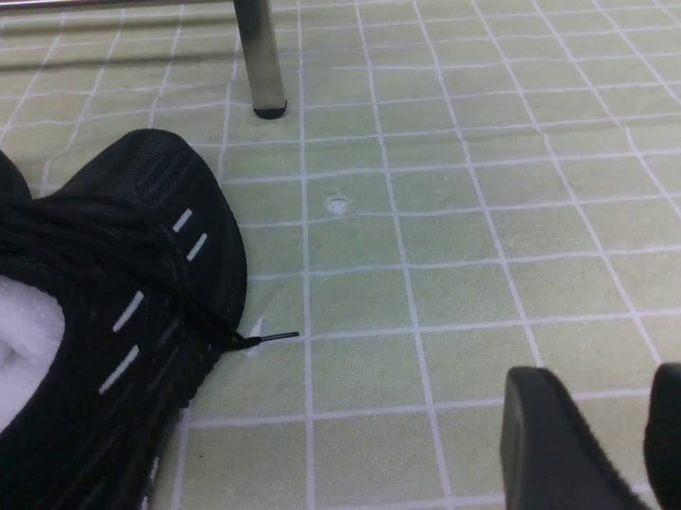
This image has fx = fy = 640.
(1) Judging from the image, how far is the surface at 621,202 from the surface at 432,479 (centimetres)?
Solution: 22.5 cm
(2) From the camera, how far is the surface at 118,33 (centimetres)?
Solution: 63.6 cm
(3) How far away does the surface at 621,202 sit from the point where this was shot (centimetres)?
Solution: 40.1 cm
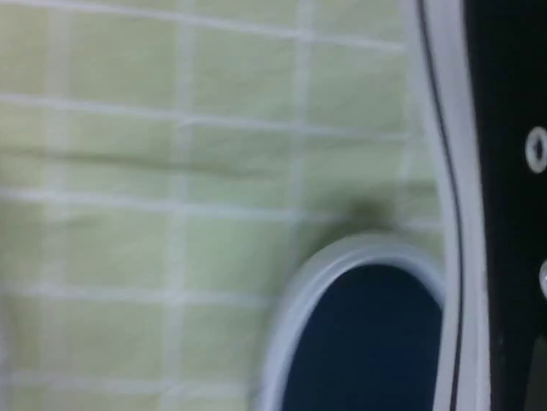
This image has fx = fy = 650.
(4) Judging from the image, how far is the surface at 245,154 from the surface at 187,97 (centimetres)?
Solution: 3.4 cm
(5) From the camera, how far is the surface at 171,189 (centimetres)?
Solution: 28.5 cm
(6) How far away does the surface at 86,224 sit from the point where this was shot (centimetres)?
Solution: 28.4 cm
